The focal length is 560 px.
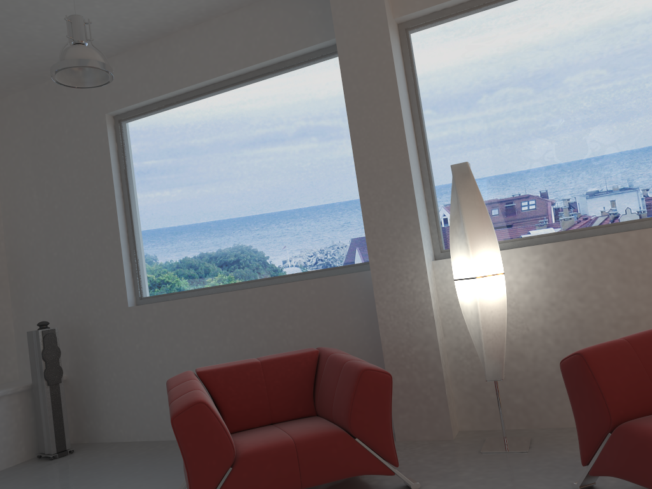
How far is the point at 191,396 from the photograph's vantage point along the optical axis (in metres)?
2.82

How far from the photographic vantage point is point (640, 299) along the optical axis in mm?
3513

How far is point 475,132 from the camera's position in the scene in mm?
4042

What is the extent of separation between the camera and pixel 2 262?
5.69 meters

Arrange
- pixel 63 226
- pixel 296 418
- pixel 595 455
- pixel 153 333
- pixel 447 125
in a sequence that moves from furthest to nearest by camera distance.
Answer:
1. pixel 63 226
2. pixel 153 333
3. pixel 447 125
4. pixel 296 418
5. pixel 595 455

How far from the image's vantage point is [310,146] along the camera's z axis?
456 cm

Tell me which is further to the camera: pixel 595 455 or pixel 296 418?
pixel 296 418

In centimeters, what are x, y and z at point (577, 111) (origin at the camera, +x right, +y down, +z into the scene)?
(169, -89, 378)

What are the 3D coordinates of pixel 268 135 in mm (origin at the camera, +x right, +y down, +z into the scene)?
(-480, -905, 4706)

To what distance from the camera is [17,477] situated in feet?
14.5

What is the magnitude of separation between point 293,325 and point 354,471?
1.71 meters

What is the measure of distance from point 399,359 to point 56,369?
3.07 metres

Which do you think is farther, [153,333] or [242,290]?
[153,333]

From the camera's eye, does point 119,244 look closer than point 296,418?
No

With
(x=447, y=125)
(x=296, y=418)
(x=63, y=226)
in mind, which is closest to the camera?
(x=296, y=418)

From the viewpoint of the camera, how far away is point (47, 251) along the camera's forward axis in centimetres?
551

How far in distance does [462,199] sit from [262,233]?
1839 mm

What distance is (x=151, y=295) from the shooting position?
17.0 ft

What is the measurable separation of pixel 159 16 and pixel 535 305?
3673 mm

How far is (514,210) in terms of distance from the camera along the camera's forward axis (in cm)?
394

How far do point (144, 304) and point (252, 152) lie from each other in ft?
5.66

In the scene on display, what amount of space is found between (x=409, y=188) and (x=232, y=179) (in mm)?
1686

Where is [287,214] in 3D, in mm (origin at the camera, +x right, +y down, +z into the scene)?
(-316, -243, 4631)
